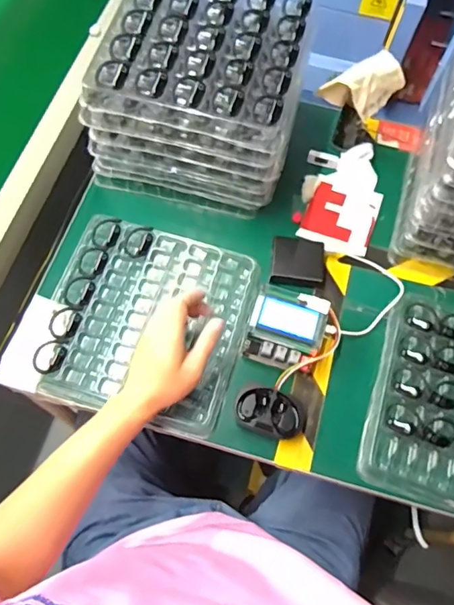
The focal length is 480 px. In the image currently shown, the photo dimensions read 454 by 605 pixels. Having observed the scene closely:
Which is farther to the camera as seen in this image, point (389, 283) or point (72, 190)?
point (72, 190)

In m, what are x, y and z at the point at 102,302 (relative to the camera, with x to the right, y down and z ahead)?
(-0.169, 0.000, 0.654)

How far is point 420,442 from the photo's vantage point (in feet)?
1.96

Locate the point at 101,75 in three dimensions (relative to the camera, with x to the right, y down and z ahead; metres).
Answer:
(-0.157, -0.283, 0.605)

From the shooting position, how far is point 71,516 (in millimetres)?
493

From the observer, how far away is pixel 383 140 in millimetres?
811

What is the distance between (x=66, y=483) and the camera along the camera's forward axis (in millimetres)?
496

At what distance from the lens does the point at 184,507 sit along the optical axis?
0.74m

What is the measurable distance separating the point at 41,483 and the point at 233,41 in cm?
57.3

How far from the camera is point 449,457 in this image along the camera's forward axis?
0.60 metres

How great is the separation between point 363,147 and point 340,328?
317 millimetres

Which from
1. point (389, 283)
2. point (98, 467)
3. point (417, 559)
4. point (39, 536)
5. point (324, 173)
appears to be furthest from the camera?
point (417, 559)

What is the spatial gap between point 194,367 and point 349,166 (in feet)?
1.42

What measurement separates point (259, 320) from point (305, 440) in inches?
6.37

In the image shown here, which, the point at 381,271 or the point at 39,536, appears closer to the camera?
the point at 39,536

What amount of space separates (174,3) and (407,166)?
1.372ft

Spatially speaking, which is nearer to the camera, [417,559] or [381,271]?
[381,271]

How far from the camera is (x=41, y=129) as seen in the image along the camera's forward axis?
787 millimetres

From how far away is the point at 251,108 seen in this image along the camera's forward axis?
0.58m

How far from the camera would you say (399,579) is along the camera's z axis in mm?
1256

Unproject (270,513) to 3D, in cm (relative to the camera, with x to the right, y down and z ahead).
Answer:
(7.2, 35.0, 80.2)

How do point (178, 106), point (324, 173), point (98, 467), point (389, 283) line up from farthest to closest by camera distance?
point (324, 173) → point (389, 283) → point (178, 106) → point (98, 467)

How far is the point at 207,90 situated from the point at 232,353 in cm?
33.0
